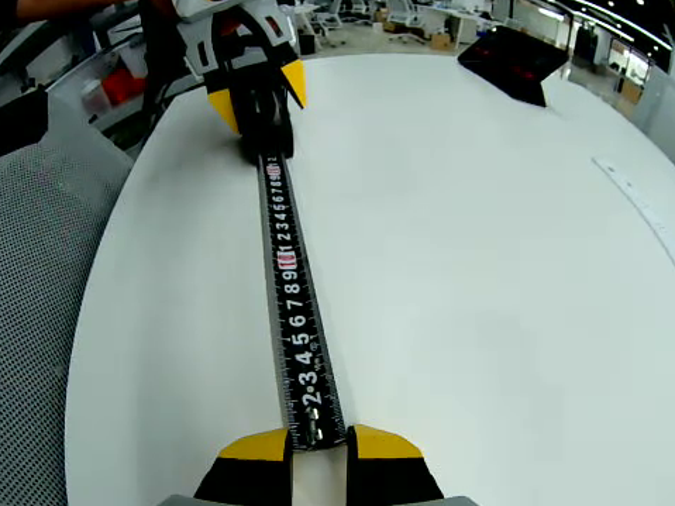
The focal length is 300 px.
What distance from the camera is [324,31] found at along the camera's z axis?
3517 millimetres

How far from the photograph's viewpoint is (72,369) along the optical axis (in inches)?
5.33

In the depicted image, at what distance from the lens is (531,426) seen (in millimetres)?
109

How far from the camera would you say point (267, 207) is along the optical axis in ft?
0.660

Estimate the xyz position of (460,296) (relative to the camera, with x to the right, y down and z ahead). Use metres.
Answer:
(0.071, 0.024, 0.160)

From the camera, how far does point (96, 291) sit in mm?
178

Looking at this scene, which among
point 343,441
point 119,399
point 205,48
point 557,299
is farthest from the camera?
point 205,48

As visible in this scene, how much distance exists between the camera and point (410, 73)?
412 mm

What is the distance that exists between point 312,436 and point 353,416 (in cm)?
2.5

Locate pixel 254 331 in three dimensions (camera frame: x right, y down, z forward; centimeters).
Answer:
(-4.5, 4.2, 15.3)

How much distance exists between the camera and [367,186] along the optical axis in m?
0.225

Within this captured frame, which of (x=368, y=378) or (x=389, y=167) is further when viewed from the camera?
(x=389, y=167)

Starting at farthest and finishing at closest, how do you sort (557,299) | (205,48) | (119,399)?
1. (205,48)
2. (557,299)
3. (119,399)

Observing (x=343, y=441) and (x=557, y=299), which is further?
(x=557, y=299)

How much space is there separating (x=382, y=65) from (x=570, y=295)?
46.7 cm

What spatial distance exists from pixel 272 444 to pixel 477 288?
0.456 ft

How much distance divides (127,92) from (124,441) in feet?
4.476

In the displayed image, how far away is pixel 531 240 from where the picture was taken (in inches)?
7.26

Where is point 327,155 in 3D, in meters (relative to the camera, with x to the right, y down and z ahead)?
(-0.008, -0.087, 0.257)

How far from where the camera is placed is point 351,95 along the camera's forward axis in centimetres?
35.0

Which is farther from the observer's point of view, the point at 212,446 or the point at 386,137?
the point at 386,137

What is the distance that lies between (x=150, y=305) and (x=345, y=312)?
12.9 cm

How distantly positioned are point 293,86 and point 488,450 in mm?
307
